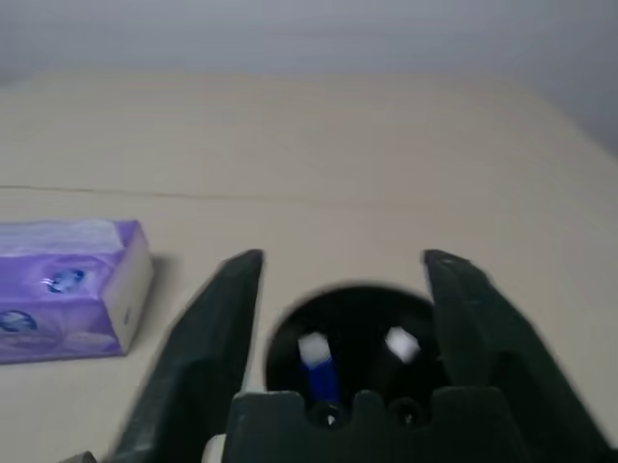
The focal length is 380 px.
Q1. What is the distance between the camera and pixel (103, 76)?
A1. About 96.9 cm.

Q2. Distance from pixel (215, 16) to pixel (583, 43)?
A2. About 110.2 cm.

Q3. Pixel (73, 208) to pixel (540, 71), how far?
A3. About 134.1 cm.

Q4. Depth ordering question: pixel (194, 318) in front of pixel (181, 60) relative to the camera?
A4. Yes.

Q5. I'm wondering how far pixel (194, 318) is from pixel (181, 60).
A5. About 135.1 cm.

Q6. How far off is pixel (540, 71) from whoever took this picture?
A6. About 119.3 cm.

